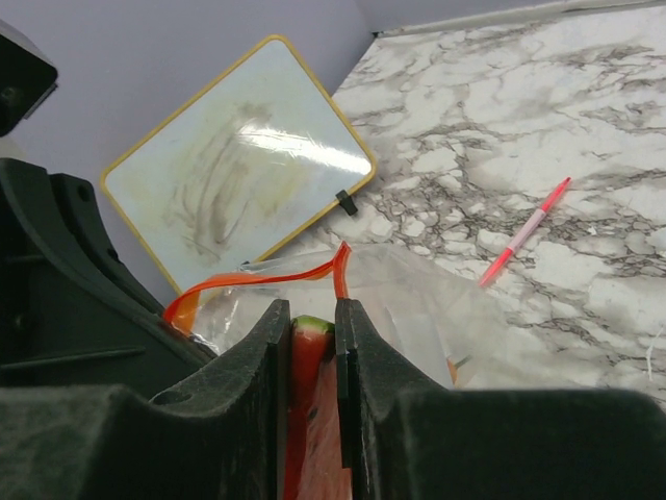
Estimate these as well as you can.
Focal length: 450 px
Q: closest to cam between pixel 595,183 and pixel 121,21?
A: pixel 595,183
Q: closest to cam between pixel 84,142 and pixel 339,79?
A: pixel 84,142
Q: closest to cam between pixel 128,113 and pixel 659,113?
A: pixel 659,113
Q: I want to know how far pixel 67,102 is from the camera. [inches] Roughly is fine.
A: 21 inches
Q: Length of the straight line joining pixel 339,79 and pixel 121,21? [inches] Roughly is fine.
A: 15 inches
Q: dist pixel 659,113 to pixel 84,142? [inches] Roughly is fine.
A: 25 inches
